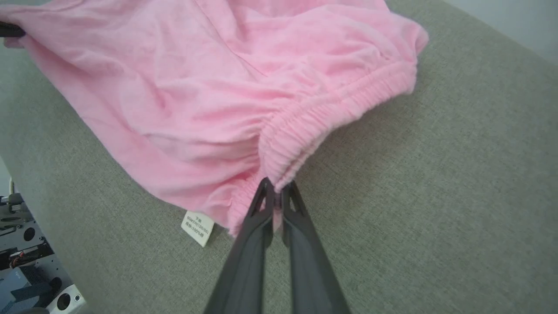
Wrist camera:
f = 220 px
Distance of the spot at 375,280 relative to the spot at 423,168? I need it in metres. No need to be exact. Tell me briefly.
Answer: I get 0.09 m.
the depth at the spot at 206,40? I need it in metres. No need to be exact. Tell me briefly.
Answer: Depth: 0.18 m.
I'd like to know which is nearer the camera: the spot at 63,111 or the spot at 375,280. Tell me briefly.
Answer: The spot at 375,280, it seems.
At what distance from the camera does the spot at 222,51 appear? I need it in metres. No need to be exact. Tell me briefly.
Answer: About 0.17 m from the camera.
